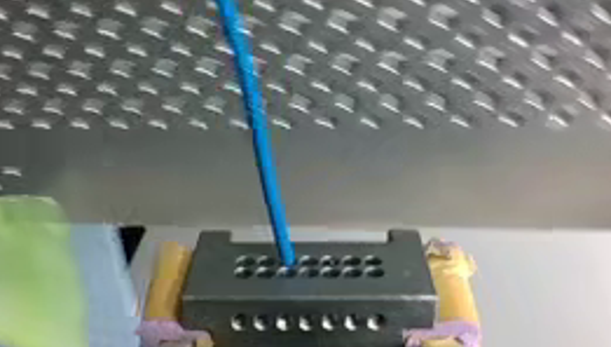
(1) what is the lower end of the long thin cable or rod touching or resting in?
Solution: its lower end is at one of the holes on top of the dark block.
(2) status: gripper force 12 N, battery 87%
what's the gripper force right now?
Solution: the gripper force is 12 N.
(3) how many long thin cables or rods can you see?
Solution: there's just one.
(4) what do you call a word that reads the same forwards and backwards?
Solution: it's called a palindrome.
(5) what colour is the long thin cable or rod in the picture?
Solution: it's blue.
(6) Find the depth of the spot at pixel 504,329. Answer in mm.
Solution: 397 millimetres.
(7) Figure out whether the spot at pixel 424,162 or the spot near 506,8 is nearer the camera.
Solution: The spot near 506,8 is in front.
